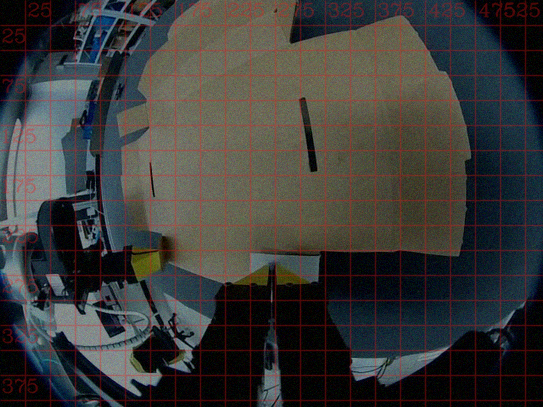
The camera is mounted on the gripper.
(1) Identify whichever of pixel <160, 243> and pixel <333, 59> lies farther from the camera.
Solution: pixel <160, 243>
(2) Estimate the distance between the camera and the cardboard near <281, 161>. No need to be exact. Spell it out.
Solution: eleven centimetres
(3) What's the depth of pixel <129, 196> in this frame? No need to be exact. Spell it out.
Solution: twenty-one centimetres
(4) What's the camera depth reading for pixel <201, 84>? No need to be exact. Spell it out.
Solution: thirteen centimetres
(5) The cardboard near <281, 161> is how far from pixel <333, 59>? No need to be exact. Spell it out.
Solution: eight centimetres
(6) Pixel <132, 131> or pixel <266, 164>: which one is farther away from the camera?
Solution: pixel <132, 131>
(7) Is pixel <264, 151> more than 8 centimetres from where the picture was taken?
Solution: yes
